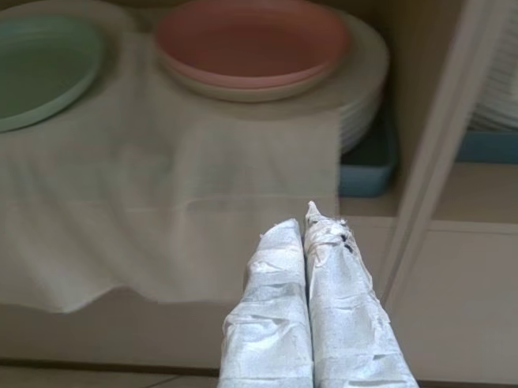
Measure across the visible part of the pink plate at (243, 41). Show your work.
Physical size ≈ 19.0 cm
Edges: (155, 41), (349, 41)
Size in pixels = 349 - 155 = 194 px
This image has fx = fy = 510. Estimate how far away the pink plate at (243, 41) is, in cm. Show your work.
Distance = focal length * physical size / size in pixels = 510 * 19.0 / 194 = 49.9 cm
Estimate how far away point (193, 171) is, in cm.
47.5
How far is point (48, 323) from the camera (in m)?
0.701
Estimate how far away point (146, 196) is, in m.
0.484
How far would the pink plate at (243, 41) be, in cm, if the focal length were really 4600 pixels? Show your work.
Distance = focal length * physical size / size in pixels = 4600 * 19.0 / 194 = 450.5 cm
